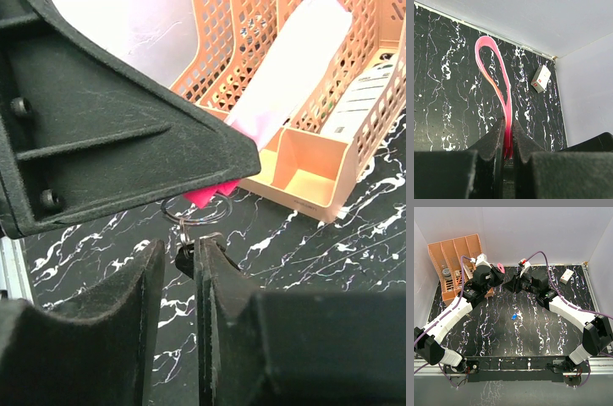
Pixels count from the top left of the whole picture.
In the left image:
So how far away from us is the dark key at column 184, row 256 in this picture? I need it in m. 0.151 m
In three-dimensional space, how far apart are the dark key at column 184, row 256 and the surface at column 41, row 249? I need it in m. 0.563 m
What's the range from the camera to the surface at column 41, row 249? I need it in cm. 62.4 cm
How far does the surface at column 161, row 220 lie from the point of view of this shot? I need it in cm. 54.0 cm
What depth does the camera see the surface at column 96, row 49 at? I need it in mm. 103 mm
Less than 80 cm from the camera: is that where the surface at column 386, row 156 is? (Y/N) Y
